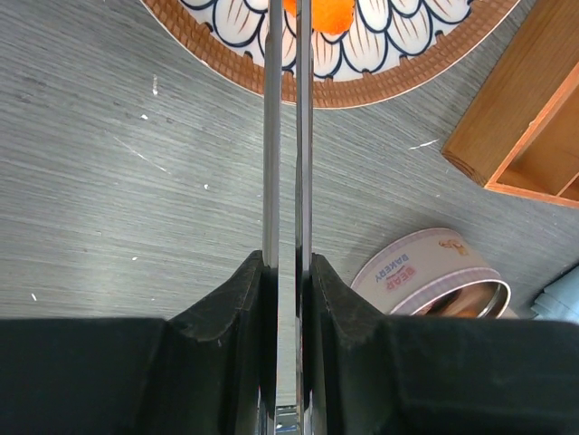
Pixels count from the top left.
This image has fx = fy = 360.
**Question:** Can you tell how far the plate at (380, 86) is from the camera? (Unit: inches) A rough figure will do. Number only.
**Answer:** 7

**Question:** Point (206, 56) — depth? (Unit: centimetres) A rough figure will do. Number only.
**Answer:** 14

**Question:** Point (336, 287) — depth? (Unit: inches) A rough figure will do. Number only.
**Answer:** 4

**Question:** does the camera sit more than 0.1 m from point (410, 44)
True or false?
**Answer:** true

